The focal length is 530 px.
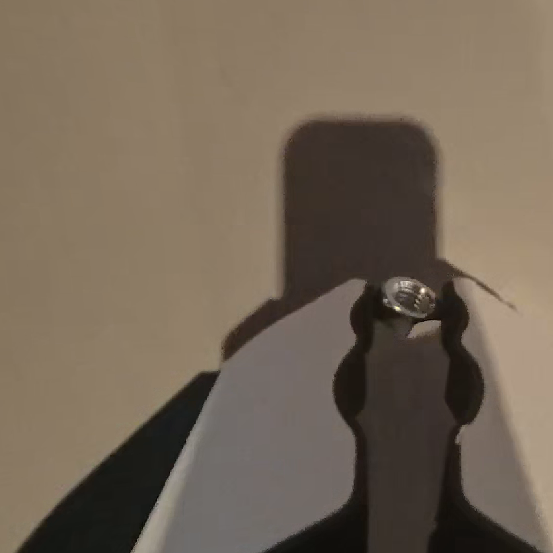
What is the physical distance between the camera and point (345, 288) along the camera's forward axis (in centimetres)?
12.1

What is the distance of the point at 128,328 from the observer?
0.18 meters

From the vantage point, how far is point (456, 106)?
0.536 ft

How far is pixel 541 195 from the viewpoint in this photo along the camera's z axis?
6.04 inches

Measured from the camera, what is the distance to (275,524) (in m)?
0.07

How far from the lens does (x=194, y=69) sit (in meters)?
0.19

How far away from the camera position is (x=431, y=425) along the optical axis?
0.509 ft
